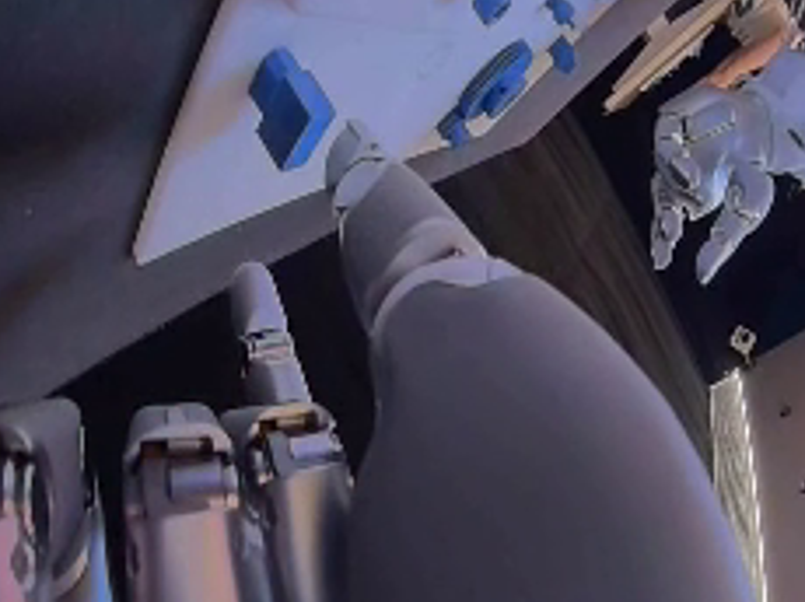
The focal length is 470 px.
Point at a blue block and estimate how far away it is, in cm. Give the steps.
Position in the image: (295, 113)
Edge pixels: (259, 137), (316, 80)
Apparent size = √((316 - 259)² + (137 - 80)²) = 81 px
True size ≈ 2.3 cm
Depth = focal length · true size / apparent size = 470 · 2.3 / 81 = 13.3 cm
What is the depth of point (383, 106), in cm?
22.2
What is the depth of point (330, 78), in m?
0.166
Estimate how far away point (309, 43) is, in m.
0.140
